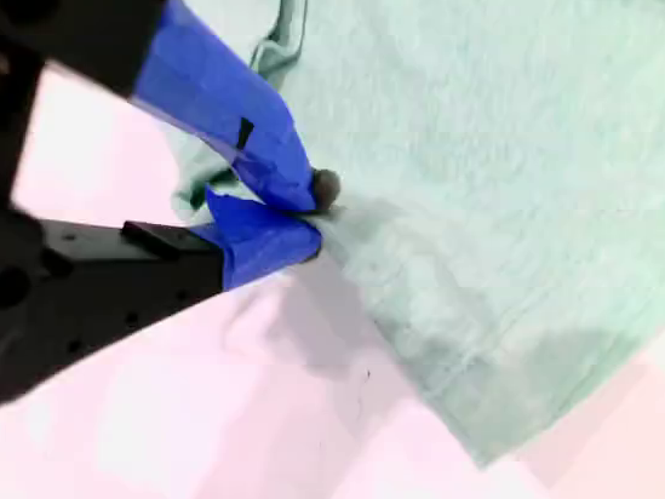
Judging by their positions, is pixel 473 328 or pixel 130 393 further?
pixel 130 393

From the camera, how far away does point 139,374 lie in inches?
9.32

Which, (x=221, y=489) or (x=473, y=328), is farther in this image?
(x=221, y=489)

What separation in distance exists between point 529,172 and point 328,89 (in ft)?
0.255

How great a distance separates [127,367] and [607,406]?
19.4cm

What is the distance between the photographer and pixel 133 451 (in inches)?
9.35

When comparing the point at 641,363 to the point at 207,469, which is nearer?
the point at 641,363

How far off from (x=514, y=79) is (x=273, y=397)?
0.470ft

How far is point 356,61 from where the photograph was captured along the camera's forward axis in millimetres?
167

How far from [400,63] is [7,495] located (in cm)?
30.7

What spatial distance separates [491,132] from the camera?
13.1cm

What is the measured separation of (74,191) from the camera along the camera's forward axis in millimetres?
264

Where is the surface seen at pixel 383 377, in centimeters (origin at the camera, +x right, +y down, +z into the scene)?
(1.7, 4.6, 17.0)

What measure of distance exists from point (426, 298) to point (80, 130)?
8.06 inches

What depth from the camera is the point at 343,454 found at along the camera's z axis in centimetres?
17.8

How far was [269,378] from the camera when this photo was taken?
0.646 feet

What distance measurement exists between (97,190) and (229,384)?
0.121m

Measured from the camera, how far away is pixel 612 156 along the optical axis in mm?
118

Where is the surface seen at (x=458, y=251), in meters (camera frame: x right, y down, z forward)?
(0.033, 0.001, 0.135)

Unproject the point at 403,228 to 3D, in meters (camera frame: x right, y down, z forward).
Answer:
(0.020, -0.007, 0.147)

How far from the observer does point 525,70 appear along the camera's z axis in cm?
13.7
